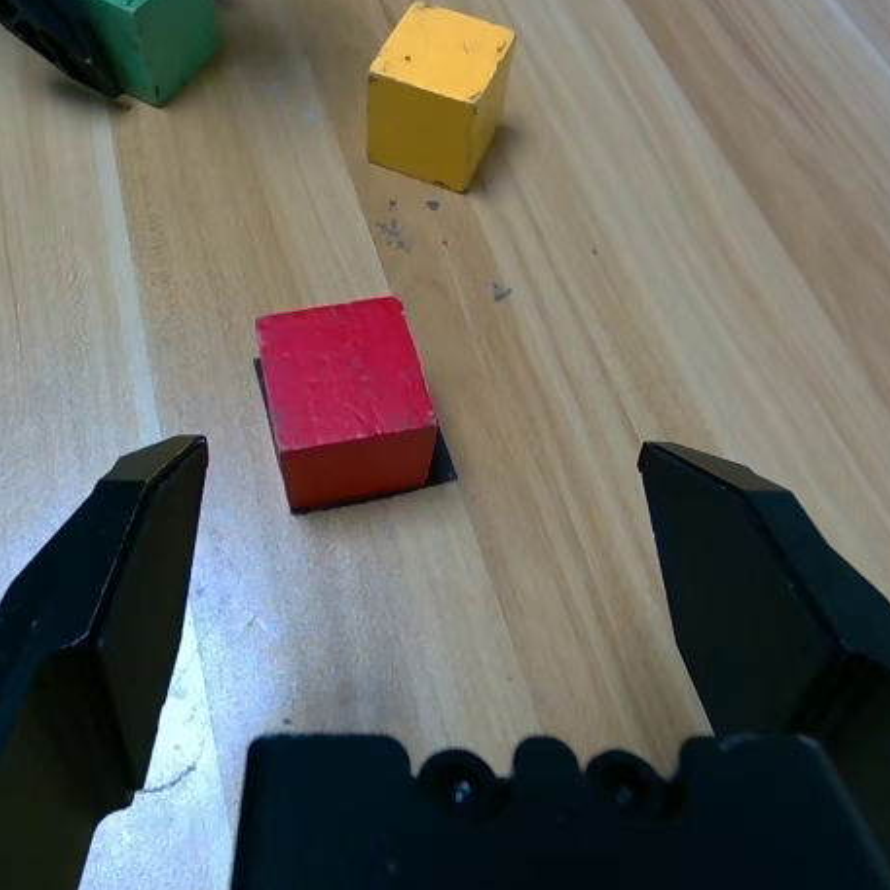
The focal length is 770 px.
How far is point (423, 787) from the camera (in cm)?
6.0
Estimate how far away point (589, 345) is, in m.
0.242
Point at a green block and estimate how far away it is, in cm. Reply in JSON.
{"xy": [150, 8], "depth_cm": 25.6}
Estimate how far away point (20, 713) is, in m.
0.070
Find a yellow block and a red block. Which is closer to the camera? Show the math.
Yellow block: at (441, 67), depth: about 24.4 cm
Red block: at (355, 427), depth: about 18.4 cm
Comparison: 18.4 < 24.4
Answer: red block
